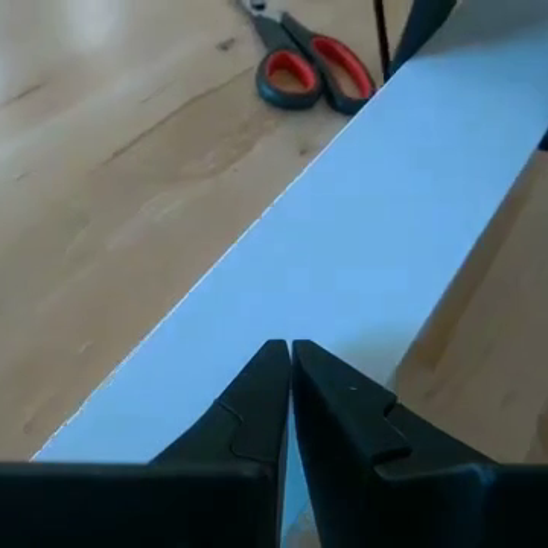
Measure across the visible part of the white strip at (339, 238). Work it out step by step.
Real span ≈ 4.8 cm
Edge pixels: (288, 190), (424, 319)
Span in pixels = √((424 - 288)² + (319 - 190)²) = 187 px
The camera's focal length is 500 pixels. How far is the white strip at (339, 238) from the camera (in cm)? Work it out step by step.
Depth = focal length · real span / span in pixels = 500 · 4.8 / 187 = 12.8 cm
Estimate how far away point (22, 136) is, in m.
0.244
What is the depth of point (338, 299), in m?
0.117
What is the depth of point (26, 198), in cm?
22.2
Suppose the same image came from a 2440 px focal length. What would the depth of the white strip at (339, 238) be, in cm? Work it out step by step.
Depth = focal length · real span / span in pixels = 2440 · 4.8 / 187 = 62.6 cm
